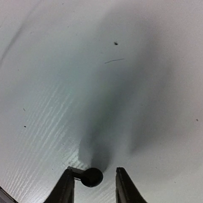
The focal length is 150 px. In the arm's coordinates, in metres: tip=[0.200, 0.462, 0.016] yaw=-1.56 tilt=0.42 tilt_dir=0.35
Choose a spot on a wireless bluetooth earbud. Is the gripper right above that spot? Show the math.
Wireless bluetooth earbud: pixel (92, 177)
Where the gripper would land: (97, 166)
Offset right in the picture ≈ -0.004 m
Offset up in the picture ≈ -0.008 m
Picture right, in the arm's axes = (cos(yaw), sin(yaw)) = (cos(-1.56), sin(-1.56)) = (0.011, -1.000)
Picture up, in the arm's axes = (-sin(yaw), cos(yaw)) = (1.000, 0.011)
Move = offset right × picture right + offset up × picture up = -0.004 × (0.011, -1.000) + (-0.008) × (1.000, 0.011) = (-0.008, 0.004) m
Target = tip + move = (0.200, 0.462) + (-0.008, 0.004) = (0.192, 0.466) m
Length of the move = √((-0.008)² + 0.004²) = 0.009 m
Lined up (within 0.02 m)? 0.009 < 0.02, so yes
